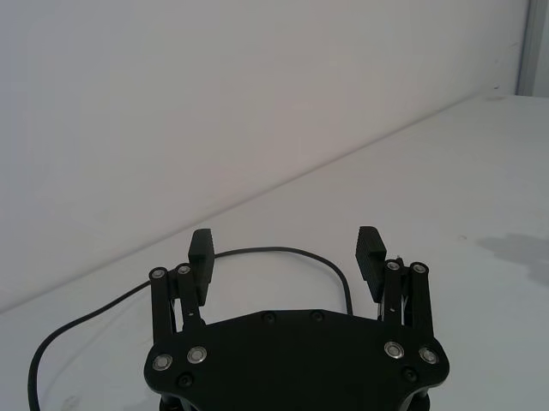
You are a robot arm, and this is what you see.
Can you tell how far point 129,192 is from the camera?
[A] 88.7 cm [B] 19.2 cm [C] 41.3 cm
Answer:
[C]
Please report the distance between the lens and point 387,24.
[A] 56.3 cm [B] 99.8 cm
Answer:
[A]
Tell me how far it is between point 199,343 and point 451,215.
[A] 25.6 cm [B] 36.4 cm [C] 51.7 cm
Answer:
[B]
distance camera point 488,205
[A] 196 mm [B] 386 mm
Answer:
[B]
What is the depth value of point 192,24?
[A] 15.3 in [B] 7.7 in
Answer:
[A]
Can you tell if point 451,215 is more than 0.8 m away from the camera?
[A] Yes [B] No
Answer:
[B]
